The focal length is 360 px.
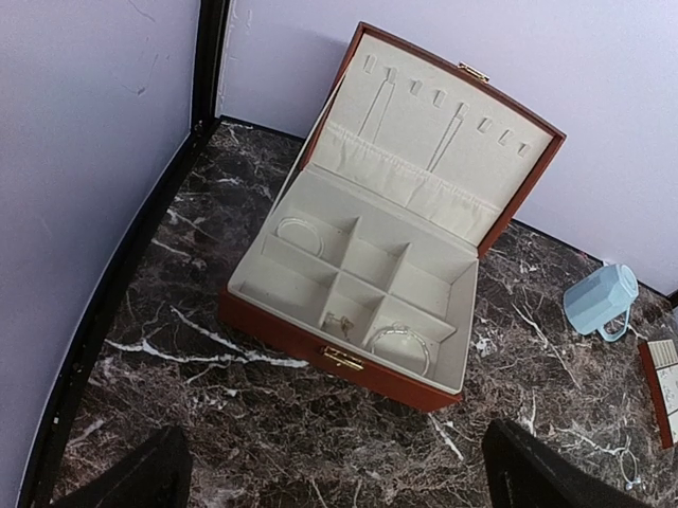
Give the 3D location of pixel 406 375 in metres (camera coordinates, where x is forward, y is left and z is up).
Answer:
(0.294, -0.065, -0.102)

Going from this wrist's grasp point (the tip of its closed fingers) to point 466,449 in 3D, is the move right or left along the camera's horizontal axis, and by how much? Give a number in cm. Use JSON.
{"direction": "right", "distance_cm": 14.0}

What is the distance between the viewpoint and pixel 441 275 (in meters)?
0.43

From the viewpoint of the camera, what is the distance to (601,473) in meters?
0.34

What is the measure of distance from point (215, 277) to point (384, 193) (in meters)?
0.20

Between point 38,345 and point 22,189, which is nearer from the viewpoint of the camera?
point 22,189

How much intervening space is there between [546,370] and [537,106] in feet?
1.19

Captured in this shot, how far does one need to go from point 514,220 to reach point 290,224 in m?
0.41

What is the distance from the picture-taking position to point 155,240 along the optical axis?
355 millimetres

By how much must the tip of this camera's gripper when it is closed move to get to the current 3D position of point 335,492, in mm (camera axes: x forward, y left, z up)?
(-29, 1, 6)

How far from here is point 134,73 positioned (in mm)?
289

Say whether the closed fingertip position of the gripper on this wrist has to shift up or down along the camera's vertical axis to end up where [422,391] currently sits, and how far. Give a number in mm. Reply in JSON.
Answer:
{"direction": "down", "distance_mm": 65}

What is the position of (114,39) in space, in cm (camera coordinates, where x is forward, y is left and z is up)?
(23.2, 18.1, 18.2)

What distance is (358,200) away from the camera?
0.39m

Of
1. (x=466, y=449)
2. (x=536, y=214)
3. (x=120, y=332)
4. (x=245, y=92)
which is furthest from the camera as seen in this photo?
(x=536, y=214)

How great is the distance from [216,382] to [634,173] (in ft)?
2.24

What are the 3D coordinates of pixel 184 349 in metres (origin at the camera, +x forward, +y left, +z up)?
(0.306, 0.132, -0.086)

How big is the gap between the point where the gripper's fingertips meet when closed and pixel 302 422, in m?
0.23

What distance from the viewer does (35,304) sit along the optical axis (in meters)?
0.23

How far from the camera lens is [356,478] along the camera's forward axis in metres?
0.07

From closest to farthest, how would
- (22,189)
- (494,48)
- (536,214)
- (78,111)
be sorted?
(22,189) < (78,111) < (494,48) < (536,214)

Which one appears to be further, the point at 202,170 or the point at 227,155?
the point at 227,155

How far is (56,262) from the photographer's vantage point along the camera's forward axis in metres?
0.26

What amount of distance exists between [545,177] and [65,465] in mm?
709

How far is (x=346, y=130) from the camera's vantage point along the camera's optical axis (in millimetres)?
372

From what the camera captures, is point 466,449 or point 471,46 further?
point 471,46

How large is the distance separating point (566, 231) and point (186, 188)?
2.119ft
